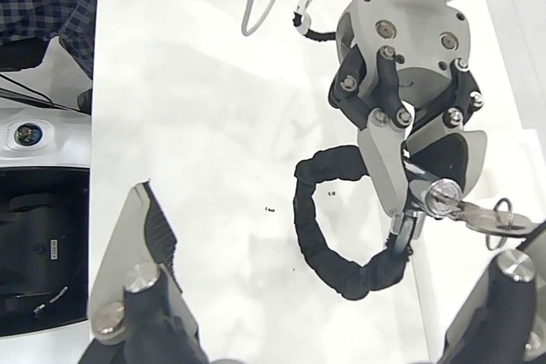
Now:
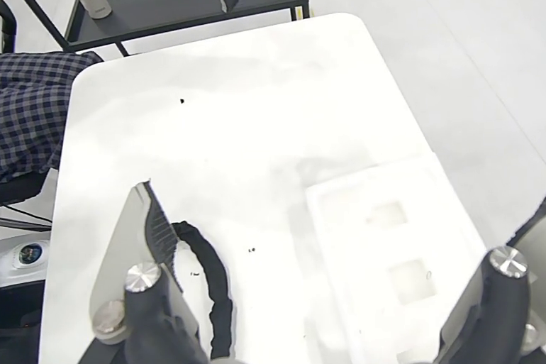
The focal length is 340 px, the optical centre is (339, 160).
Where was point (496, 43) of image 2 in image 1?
out of view
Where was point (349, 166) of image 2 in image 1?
hidden
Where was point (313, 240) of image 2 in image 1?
hidden
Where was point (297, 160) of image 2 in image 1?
hidden
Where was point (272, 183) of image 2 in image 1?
hidden
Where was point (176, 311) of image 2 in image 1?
on the gripper
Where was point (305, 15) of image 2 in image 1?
out of view
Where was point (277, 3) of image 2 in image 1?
out of view
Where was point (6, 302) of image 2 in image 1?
out of view
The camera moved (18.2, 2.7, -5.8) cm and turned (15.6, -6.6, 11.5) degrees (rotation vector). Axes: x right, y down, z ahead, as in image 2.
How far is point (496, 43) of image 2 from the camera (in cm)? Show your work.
Match in image 1: out of view, so can't triangulate
Depth ≈ 149.5 cm
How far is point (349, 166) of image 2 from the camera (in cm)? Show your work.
Match in image 1: hidden, so can't triangulate
Depth ≈ 53.7 cm
